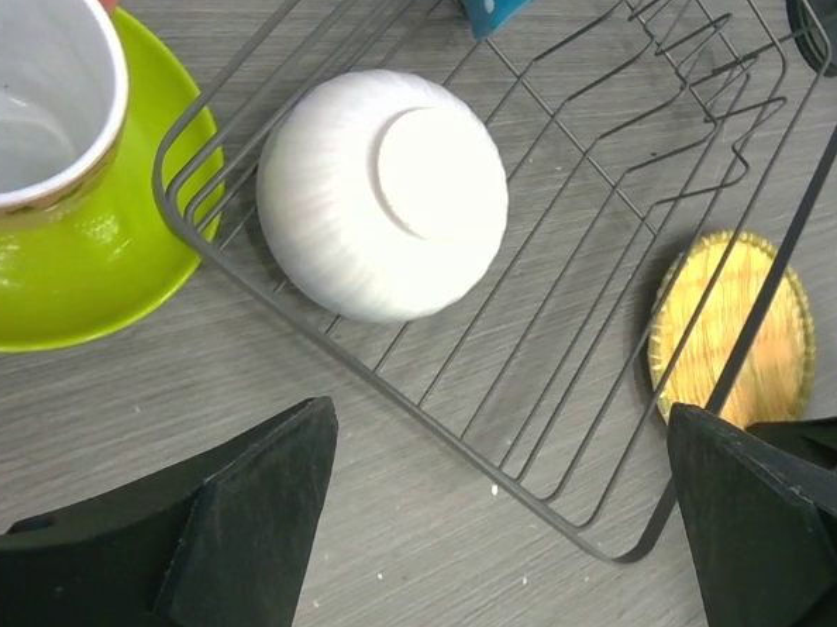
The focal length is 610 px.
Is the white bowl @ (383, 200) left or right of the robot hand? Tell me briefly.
The white bowl @ (383, 200)? left.

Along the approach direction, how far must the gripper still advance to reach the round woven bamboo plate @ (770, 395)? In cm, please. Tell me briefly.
Still 19.5 cm.

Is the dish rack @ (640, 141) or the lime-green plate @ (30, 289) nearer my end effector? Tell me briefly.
The nearer one: the lime-green plate.

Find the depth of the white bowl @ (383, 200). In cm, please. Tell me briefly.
It's 24.0 cm away.

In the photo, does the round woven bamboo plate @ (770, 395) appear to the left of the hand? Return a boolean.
false

